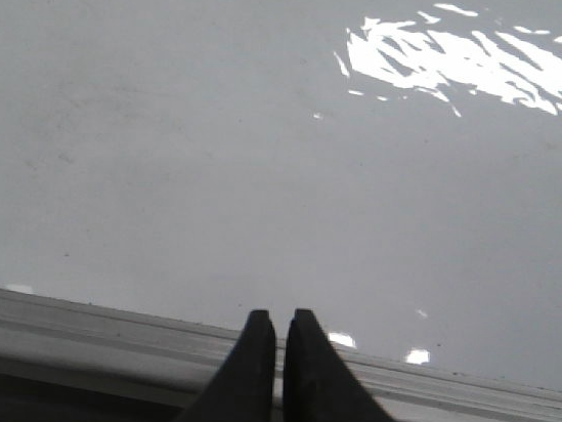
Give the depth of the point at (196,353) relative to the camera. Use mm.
About 166 mm
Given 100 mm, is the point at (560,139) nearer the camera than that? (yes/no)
No
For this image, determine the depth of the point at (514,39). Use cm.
About 18.5 cm
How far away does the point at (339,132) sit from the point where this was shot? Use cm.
About 18.2 cm
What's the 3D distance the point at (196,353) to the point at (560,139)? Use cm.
About 14.6 cm
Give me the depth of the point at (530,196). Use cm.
About 17.6 cm
